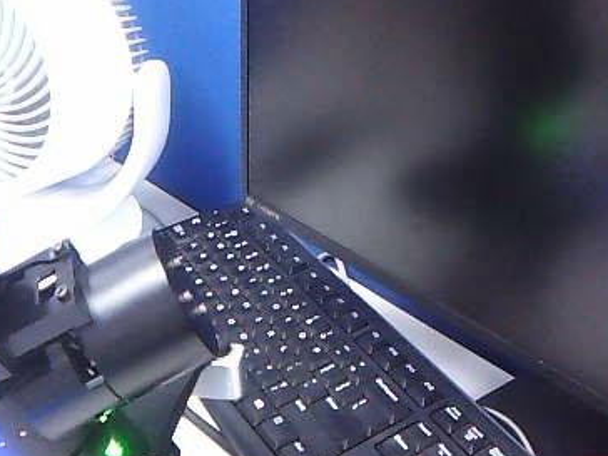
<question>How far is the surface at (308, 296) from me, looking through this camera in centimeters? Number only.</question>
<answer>62</answer>
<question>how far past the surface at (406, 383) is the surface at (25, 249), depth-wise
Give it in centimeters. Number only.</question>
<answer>13</answer>
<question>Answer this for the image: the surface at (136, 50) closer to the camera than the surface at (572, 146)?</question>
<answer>No.</answer>
